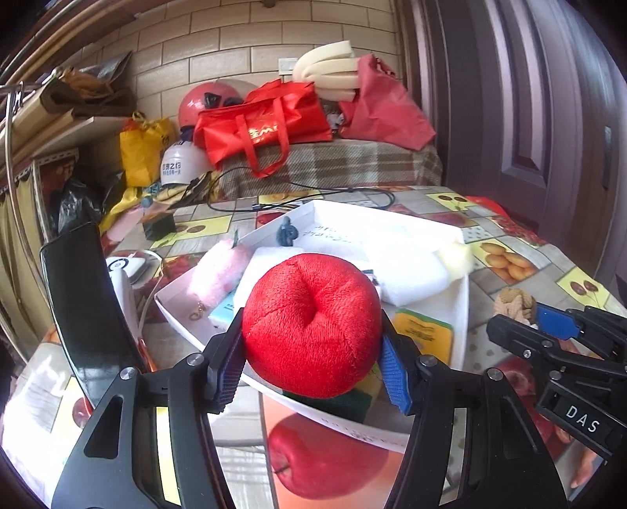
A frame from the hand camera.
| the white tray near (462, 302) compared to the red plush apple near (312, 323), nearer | The red plush apple. |
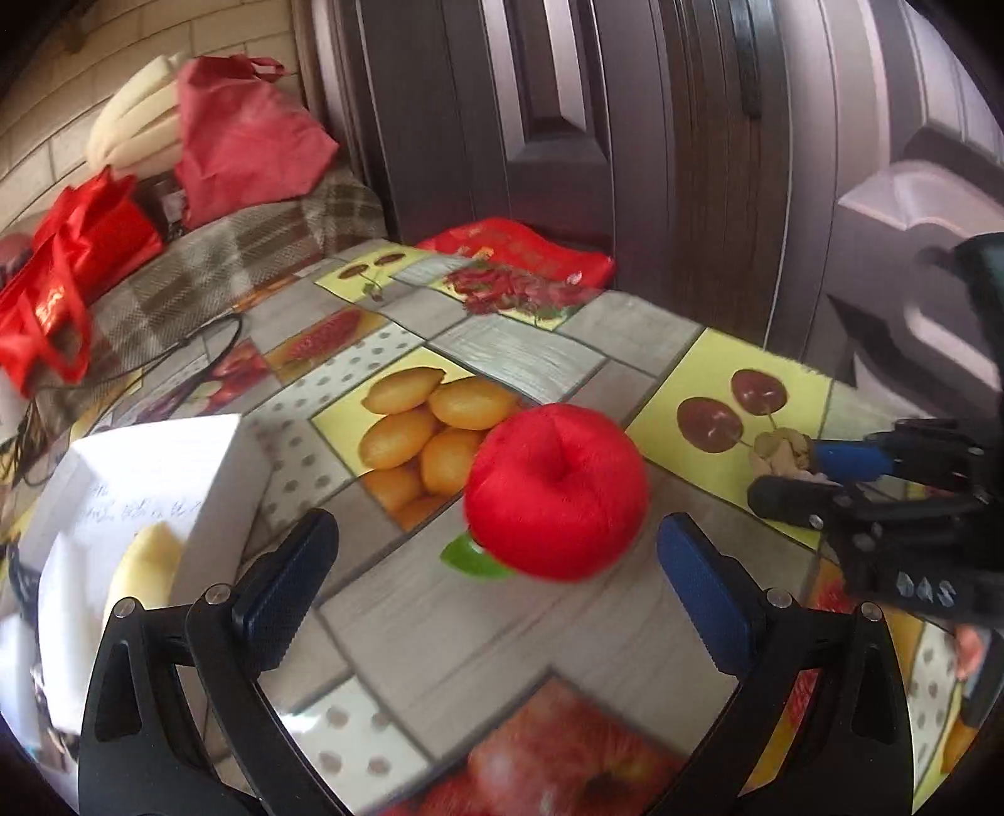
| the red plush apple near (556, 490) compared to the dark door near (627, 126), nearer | The red plush apple. |
